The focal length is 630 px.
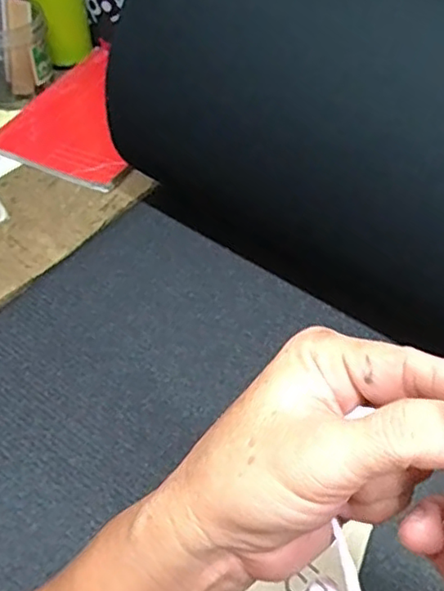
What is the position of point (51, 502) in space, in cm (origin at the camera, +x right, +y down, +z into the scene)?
(-10.7, 13.0, 41.0)

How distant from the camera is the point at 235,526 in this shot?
0.20 metres

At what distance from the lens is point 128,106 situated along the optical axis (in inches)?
19.09

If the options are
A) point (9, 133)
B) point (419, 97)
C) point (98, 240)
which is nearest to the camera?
point (419, 97)

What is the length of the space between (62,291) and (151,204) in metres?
0.12

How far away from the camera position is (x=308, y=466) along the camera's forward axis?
0.610 ft

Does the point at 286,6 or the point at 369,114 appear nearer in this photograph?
the point at 286,6

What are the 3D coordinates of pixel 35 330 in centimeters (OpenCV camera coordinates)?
(-14.3, 2.7, 49.7)

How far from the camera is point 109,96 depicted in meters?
0.48

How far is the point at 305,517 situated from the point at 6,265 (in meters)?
0.42

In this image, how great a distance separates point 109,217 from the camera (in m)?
0.58

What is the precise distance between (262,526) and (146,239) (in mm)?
391

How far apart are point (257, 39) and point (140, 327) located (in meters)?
0.23

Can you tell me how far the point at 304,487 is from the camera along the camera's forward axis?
18.6cm

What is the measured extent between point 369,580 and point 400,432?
0.768 ft

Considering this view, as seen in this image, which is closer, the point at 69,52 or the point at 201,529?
the point at 201,529

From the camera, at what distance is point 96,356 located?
47.4cm

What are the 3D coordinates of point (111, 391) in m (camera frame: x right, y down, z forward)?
(-0.078, 0.069, 0.458)

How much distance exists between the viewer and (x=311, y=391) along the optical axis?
20.8 centimetres

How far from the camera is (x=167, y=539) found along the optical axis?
21.0 centimetres

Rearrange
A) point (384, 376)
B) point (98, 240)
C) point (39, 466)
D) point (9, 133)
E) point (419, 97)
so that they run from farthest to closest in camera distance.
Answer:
point (9, 133) → point (98, 240) → point (419, 97) → point (39, 466) → point (384, 376)

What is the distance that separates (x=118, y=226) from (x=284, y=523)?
41.7cm
